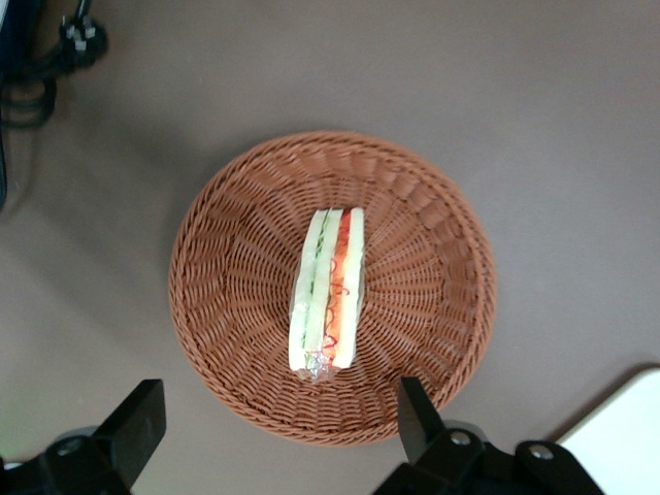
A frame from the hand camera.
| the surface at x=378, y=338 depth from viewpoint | 403 millimetres. |
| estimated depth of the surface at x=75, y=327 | 440 millimetres. |
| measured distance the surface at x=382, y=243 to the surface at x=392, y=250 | 12 millimetres. |
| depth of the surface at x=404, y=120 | 379 millimetres. |
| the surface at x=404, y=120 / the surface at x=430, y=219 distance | 98 millimetres. |
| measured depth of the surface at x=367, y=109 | 380 millimetres. |
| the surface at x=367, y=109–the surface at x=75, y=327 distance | 391 millimetres. |
